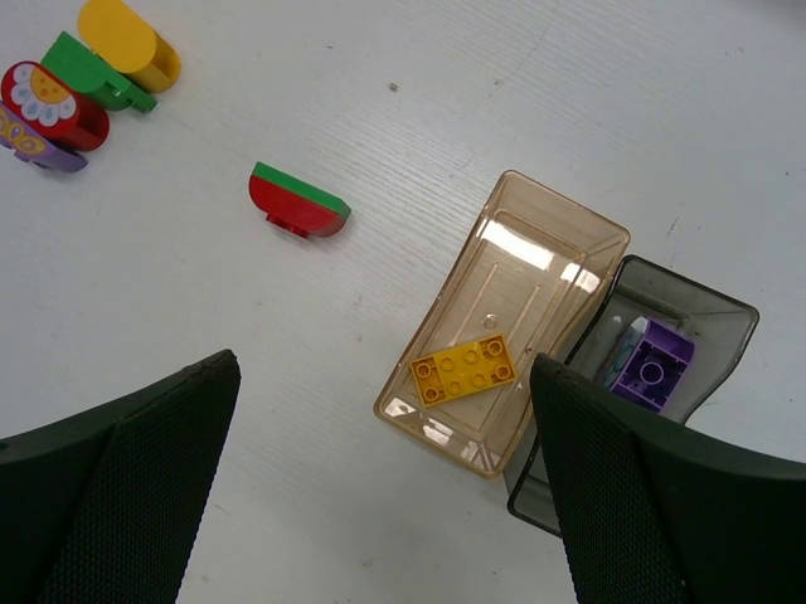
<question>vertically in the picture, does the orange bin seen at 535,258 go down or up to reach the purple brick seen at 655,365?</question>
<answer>Down.</answer>
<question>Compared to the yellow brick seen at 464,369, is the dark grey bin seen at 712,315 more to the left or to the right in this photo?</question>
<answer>Right.</answer>
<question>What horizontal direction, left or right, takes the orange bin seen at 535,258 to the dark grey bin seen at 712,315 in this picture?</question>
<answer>Right.</answer>
